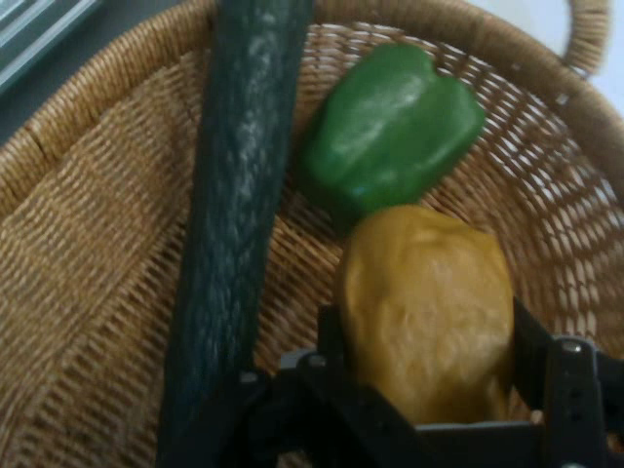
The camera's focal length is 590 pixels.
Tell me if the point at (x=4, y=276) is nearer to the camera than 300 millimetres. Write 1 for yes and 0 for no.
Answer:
1
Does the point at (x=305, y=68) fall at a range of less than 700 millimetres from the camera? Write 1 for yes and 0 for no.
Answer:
1
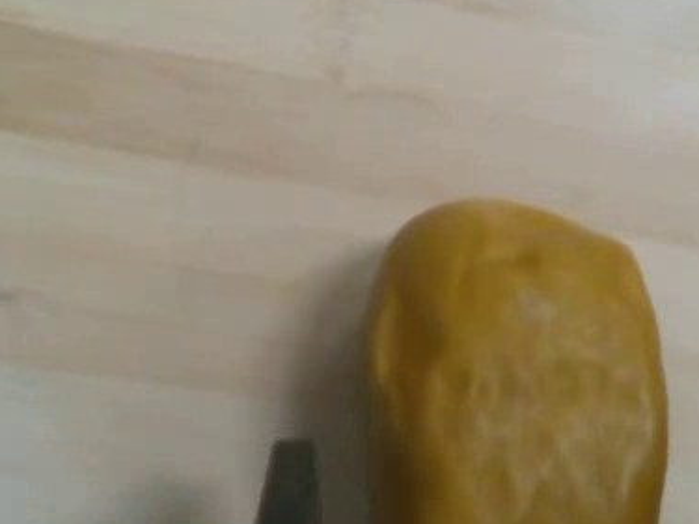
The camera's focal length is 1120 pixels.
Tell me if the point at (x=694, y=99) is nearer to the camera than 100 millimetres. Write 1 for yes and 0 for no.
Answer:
0
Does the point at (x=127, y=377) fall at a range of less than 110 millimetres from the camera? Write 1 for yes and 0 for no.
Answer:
0
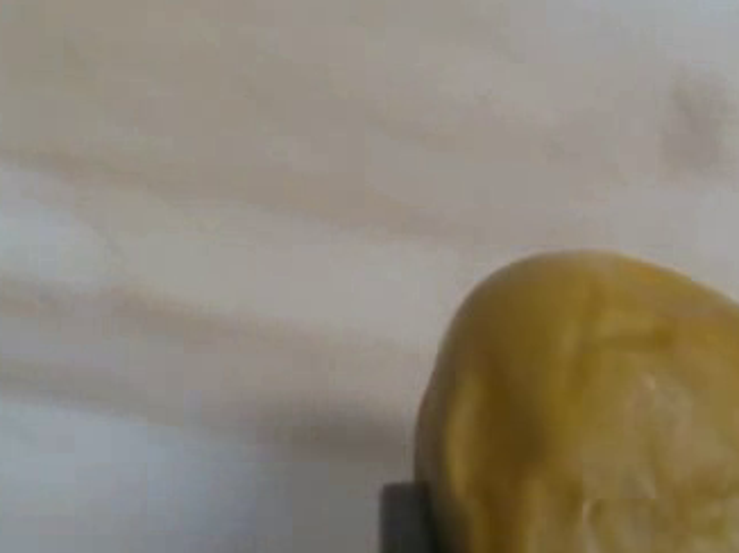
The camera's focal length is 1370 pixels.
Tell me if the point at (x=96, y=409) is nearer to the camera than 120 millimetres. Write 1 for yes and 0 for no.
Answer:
0
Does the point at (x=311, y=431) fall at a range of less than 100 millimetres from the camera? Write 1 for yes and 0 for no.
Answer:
0
